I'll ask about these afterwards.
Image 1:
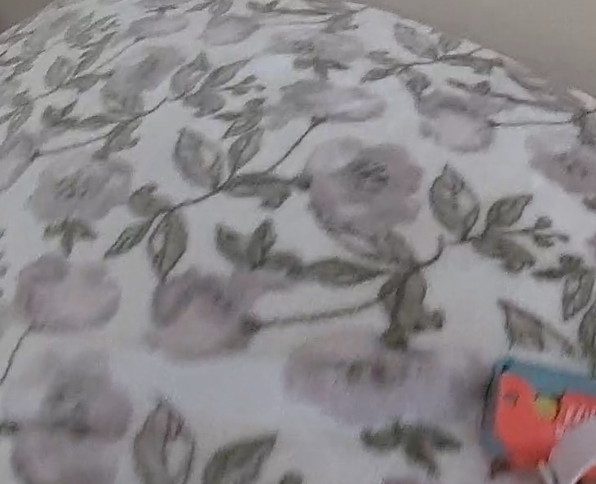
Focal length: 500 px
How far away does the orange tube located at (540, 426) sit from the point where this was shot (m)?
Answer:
Around 0.154 m.
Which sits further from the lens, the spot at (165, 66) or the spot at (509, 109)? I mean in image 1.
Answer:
Farther: the spot at (165, 66)
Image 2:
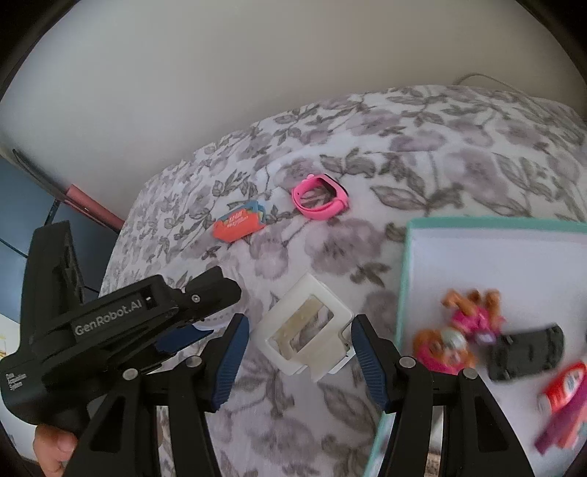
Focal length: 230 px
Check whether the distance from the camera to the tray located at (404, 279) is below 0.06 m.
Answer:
No.
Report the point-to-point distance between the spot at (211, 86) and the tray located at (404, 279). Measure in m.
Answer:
About 0.505 m, straight-line.
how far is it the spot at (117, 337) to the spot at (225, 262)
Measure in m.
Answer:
Somewhere around 0.213 m.
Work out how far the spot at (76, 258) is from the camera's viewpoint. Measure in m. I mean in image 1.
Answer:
Looks like 0.248 m.
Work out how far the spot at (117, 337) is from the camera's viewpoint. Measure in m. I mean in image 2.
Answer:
0.065 m from the camera.
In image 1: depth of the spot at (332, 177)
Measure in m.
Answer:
0.270 m from the camera.
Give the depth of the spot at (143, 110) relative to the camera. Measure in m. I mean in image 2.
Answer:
Close to 0.410 m.
